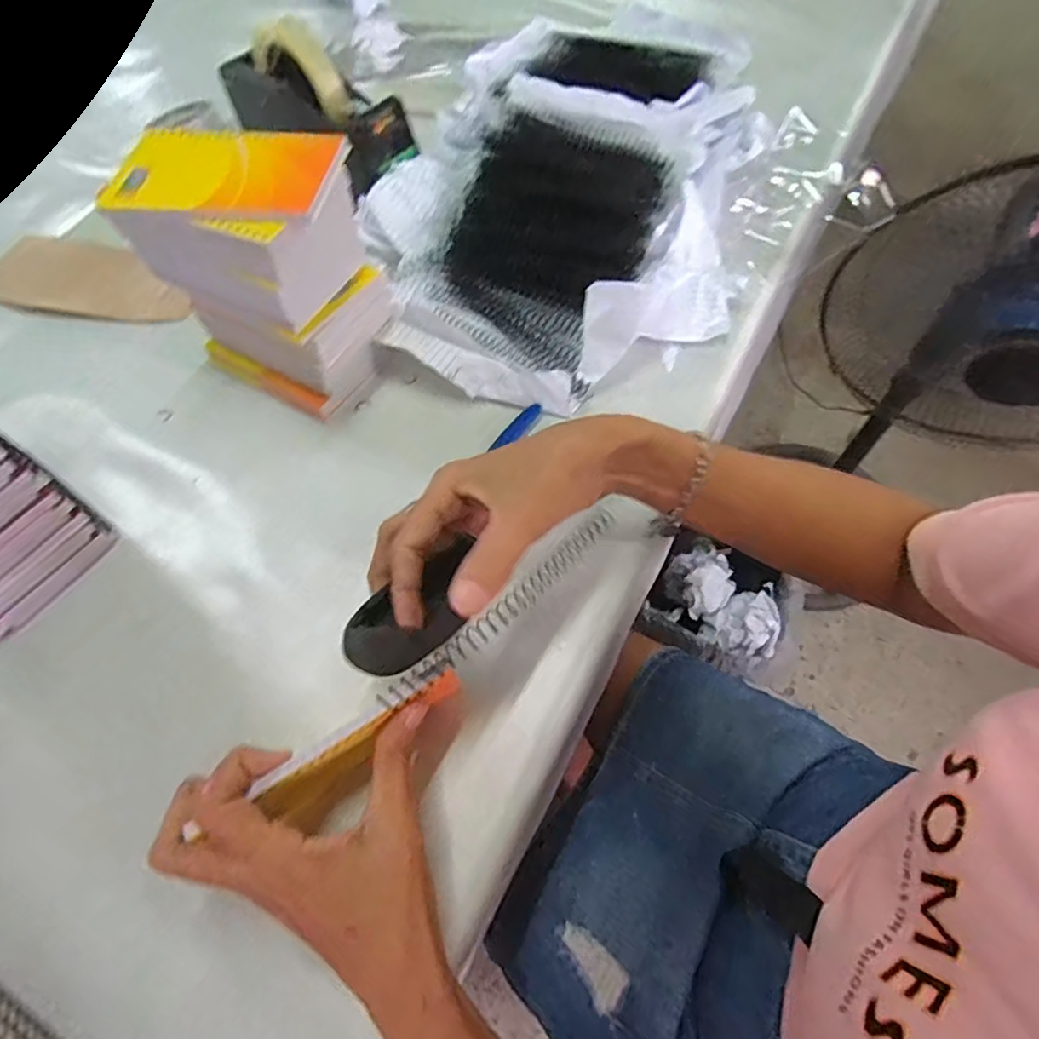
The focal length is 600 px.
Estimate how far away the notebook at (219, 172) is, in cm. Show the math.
Opposite edges: (96, 205), (342, 138)
Physical span ≈ 15.2 cm
Apparent span = sqrt((342 - 96)^2 + (205 - 138)^2) = 255 px
Distance = focal length * physical span / apparent span = 600 * 15.2 / 255 = 35.8 cm
